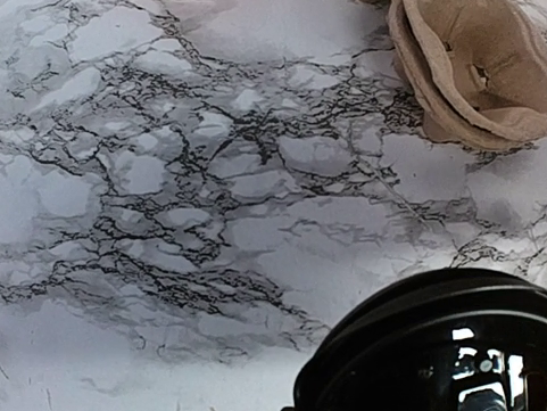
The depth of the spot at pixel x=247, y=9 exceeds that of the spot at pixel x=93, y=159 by 3 centimeters.
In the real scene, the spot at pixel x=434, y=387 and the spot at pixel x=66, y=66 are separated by 24 centimeters, point to point.
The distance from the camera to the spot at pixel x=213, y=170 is 19 centimeters.
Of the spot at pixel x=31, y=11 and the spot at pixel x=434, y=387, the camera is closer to the spot at pixel x=434, y=387.
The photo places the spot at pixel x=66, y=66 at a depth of 20 centimeters.
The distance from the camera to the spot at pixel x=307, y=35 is 22 centimeters.
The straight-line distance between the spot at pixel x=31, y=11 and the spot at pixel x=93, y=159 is 13 centimeters.
